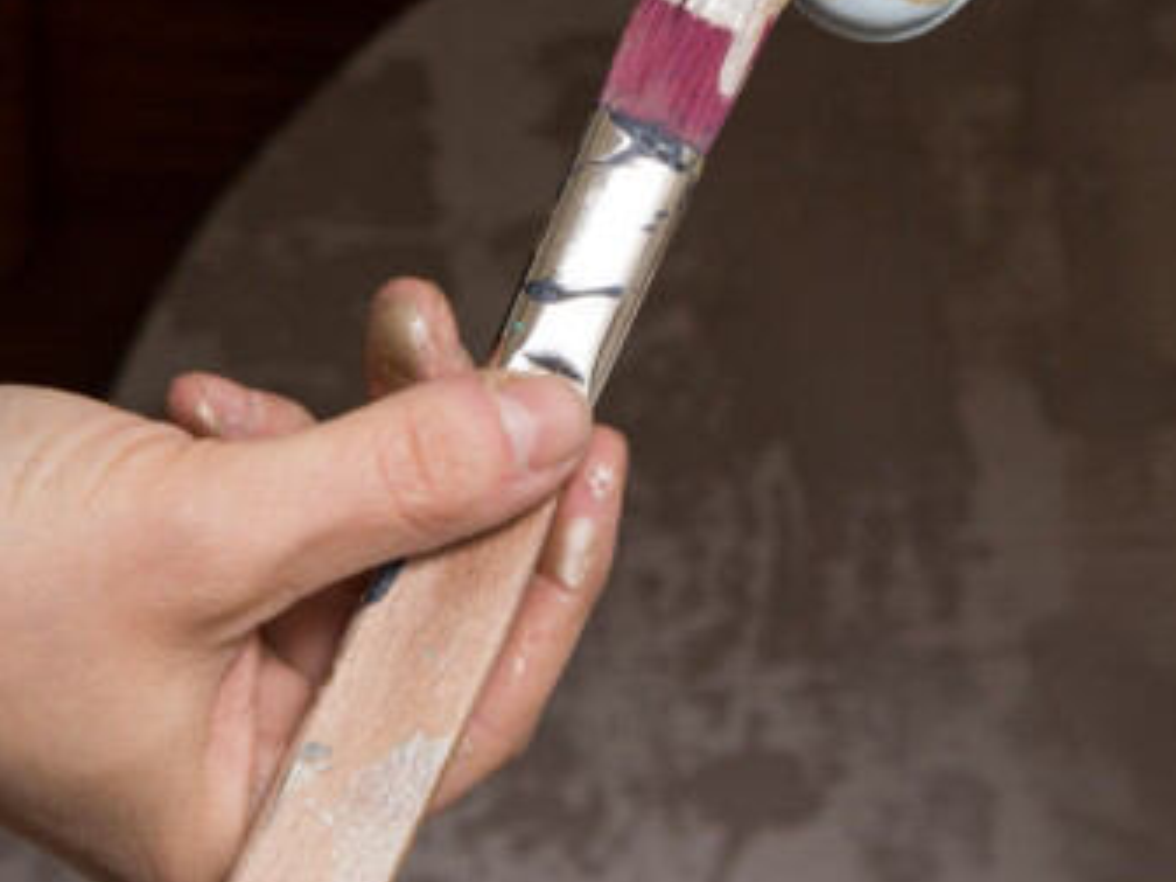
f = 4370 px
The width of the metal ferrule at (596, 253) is 18 mm.
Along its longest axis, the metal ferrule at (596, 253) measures 40 mm.
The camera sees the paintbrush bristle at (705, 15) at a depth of 659 mm.
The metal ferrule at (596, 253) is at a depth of 663 mm.
